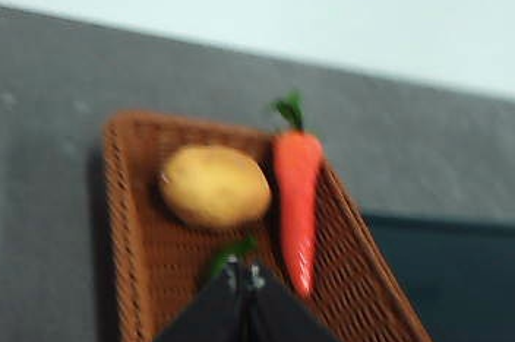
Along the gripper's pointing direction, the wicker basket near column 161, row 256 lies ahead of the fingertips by 30.2 cm.
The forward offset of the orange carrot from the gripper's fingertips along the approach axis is 38.3 cm.
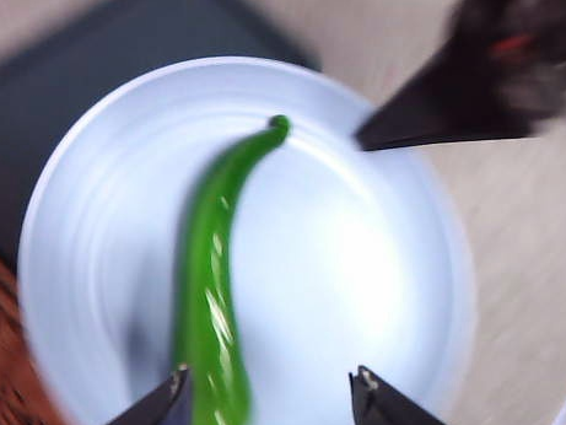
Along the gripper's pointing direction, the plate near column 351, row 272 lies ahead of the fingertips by 18.9 cm.
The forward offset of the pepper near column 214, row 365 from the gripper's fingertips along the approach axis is 10.2 cm.
